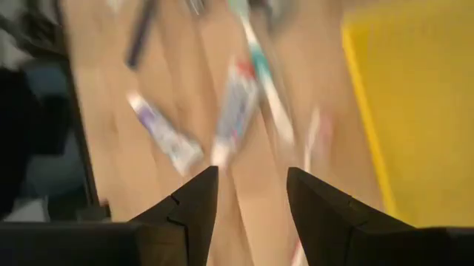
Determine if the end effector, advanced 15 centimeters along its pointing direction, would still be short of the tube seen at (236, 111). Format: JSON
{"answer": false}
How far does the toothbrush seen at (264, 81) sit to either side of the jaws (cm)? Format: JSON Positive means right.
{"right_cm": 1.6}
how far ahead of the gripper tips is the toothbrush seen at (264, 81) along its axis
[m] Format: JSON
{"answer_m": 0.134}
